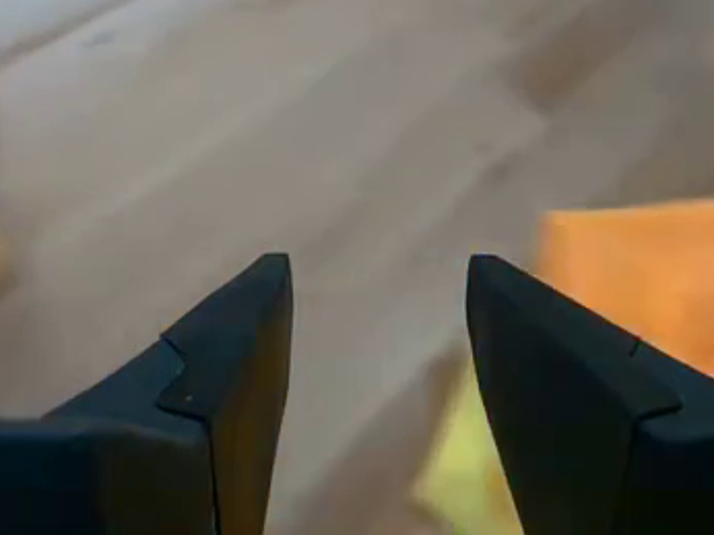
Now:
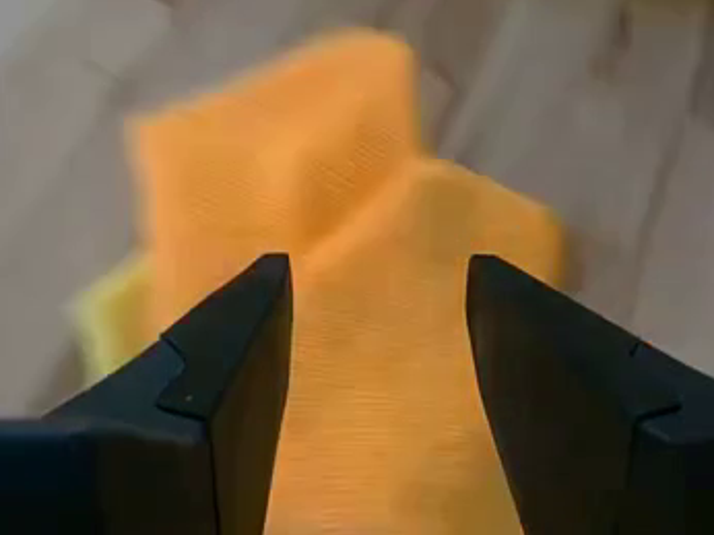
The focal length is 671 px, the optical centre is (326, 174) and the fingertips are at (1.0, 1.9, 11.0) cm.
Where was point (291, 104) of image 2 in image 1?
[684, 243]
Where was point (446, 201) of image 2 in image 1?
out of view
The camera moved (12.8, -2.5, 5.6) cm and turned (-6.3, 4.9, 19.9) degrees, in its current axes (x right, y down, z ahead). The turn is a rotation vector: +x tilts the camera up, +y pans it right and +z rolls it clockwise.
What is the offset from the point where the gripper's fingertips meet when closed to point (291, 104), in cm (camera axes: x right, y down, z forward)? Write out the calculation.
In image 1: (684, 243)
Lens distortion: small
With the camera's turn undone = (684, 243) rotated by (6.3, -4.9, -19.9) degrees = (605, 57)
Disparity in x = 605 - 291 = 314 px
Pixels from centre = 605 - 326 = 279 px
Depth = (focal length × move right - pixels from centre × move ahead) / disparity = (671 × 12.8 - 279 × 5.6) / 314 = (8588.8 - 1562.4) / 314 = 7026.4 / 314 = 22.4 cm
Right of the camera = (x - centre x) × depth / focal length = (291 - 326) × 22.4 / 671 = -1.2 cm
Down from the camera = (y - centre y) × depth / focal length = (104 - 174) × 22.4 / 671 = -2.3 cm
From the fingertips = (right, down, depth) - fingertips = (-1.2, -2.3, 22.4) - (1.0, 1.9, 11.0) = (-2.2, -4.2, 11.4) cm
Between the fingers? no
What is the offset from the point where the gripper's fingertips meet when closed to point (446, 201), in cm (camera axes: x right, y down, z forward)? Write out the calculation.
In image 1: out of view, so can't triangulate
Depth by eye ≈ 20.0 cm
Right of the camera = (x - centre x) × depth / focal length = (446 - 326) × 20.0 / 671 = 3.6 cm
Down from the camera = (y - centre y) × depth / focal length = (201 - 174) × 20.0 / 671 = 0.8 cm
From the fingertips = (right, down, depth) - fingertips = (3.6, 0.8, 20.0) - (1.0, 1.9, 11.0) = (2.6, -1.1, 9.0) cm
Between the fingers? no
